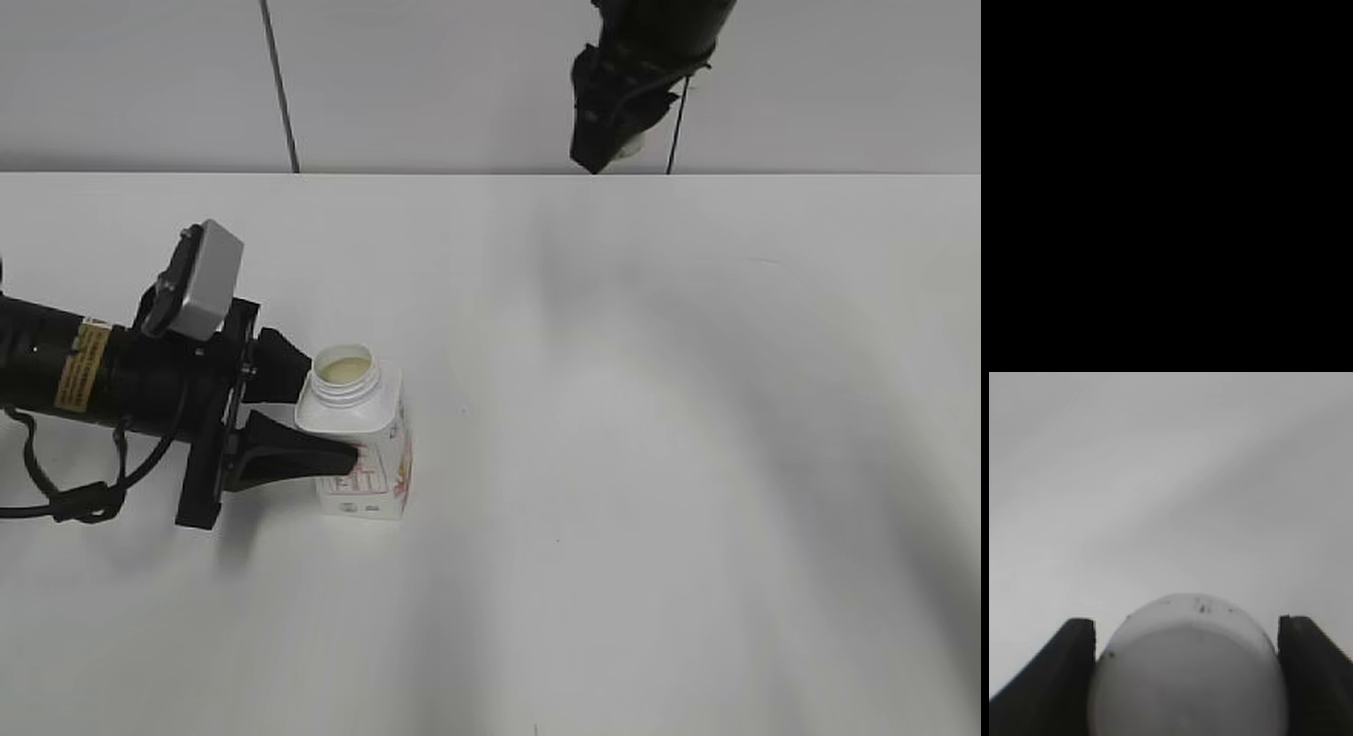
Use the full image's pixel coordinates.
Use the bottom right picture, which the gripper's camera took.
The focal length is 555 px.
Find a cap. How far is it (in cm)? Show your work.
Position in the image: (1189, 715)
Opposite edges: (1088, 703), (1286, 703)
Apparent size = 1286 - 1088 = 198 px
True size ≈ 3.8 cm
Distance = focal length · true size / apparent size = 555 · 3.8 / 198 = 10.7 cm
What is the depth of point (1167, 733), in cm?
10.7
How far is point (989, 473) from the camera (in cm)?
29.7
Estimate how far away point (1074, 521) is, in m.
0.303
